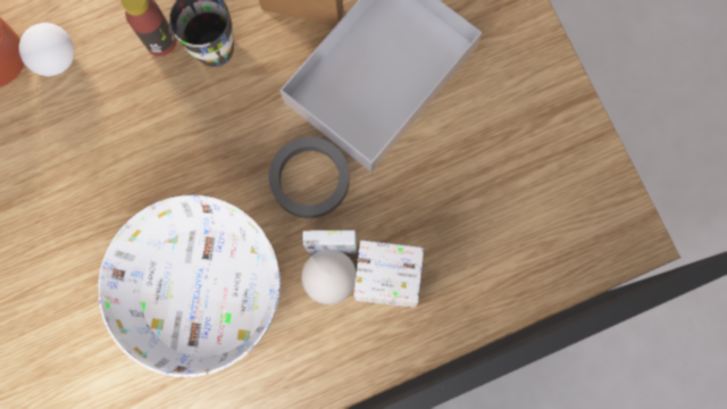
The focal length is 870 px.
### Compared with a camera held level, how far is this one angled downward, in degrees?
79

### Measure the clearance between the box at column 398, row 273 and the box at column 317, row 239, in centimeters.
0.7

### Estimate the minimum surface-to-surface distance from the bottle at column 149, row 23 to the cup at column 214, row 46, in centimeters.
1.6

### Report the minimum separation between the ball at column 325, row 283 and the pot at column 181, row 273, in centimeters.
2.9

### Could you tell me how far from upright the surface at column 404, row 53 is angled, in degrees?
90

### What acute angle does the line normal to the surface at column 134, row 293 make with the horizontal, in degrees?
24

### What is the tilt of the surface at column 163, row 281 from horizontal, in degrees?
0

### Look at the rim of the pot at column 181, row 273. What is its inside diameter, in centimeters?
20.4

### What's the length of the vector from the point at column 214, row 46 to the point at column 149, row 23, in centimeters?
8.4

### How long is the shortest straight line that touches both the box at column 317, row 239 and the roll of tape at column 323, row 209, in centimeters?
2.8

